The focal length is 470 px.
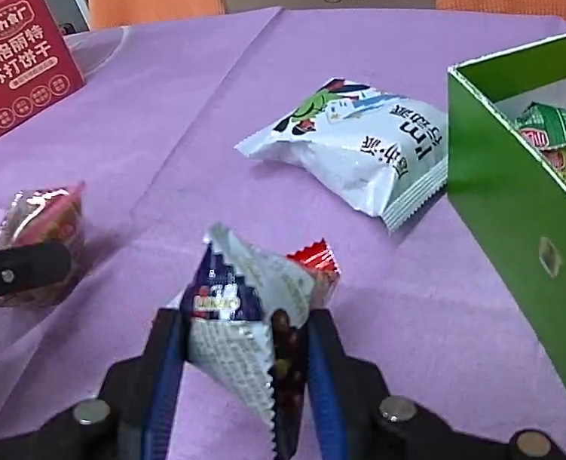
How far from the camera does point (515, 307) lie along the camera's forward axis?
6.48 inches

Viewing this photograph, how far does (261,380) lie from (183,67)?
1.028ft

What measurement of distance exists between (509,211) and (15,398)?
0.222 metres

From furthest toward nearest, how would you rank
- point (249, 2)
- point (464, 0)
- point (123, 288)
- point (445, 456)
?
point (249, 2) > point (464, 0) > point (123, 288) > point (445, 456)

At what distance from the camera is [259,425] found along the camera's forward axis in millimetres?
158

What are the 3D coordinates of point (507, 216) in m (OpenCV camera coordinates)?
(0.081, -0.004, 0.153)

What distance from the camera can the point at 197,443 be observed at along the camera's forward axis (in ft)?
0.513

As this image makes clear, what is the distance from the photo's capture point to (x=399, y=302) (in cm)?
17.9

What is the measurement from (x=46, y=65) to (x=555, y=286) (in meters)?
0.402

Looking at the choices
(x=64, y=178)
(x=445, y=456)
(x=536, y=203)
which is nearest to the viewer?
(x=445, y=456)

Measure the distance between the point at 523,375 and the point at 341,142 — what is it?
0.402ft

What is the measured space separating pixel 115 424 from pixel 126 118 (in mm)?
285

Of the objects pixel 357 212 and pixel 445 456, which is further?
pixel 357 212

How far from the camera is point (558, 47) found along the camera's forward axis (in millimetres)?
161

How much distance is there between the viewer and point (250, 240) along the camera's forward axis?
0.216 m

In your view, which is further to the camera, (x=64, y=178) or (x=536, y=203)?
(x=64, y=178)

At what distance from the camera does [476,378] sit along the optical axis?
15.1 centimetres

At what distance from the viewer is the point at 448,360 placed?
158 millimetres

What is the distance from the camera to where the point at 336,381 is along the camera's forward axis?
90mm

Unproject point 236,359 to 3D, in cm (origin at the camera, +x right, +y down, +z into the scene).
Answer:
(-1.0, 2.8, 9.7)

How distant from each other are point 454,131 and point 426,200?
0.035m

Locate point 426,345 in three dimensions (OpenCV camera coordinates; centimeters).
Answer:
(5.4, 4.3, 16.5)

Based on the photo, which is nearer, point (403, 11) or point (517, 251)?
point (517, 251)
